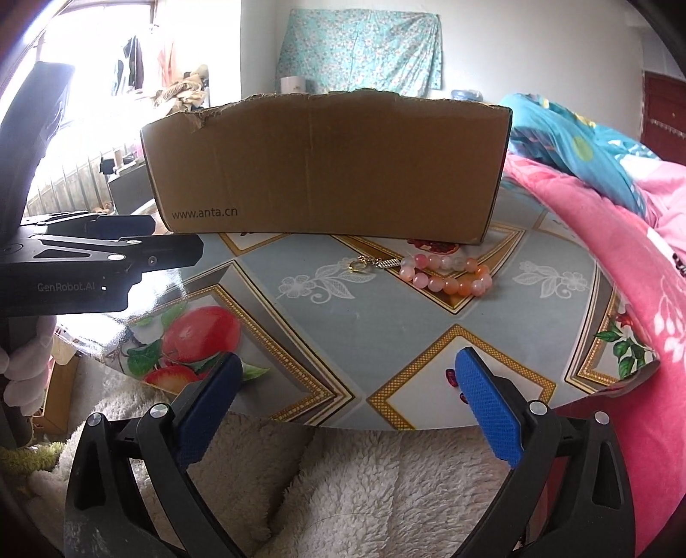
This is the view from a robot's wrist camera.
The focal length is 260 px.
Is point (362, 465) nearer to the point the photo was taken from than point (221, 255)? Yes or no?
Yes.
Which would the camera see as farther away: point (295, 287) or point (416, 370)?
point (295, 287)
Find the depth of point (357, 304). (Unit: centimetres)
14.5
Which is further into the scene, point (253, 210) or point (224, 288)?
point (253, 210)
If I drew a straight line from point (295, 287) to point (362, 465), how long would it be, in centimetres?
10.5
